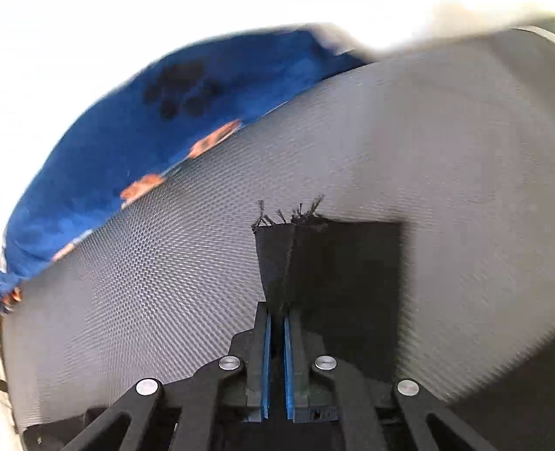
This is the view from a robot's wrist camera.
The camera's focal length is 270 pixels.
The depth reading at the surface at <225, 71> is twenty-three centimetres.
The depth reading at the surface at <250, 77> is twenty-four centimetres.
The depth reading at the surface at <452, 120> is twenty-one centimetres.
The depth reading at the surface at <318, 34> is twenty-six centimetres.
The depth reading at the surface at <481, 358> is fourteen centimetres.
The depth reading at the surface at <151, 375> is twenty-one centimetres.
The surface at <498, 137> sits nineteen centimetres from the camera.
